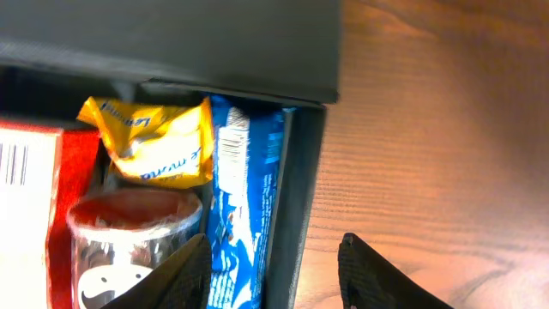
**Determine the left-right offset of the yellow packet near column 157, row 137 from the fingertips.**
My estimate is 6.1 cm to the left.

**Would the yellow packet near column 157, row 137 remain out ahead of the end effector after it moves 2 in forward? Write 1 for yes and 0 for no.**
1

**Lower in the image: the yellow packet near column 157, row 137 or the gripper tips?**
The gripper tips are lower in the image.

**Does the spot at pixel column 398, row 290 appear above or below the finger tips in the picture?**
The spot at pixel column 398, row 290 appears below the finger tips in the picture.

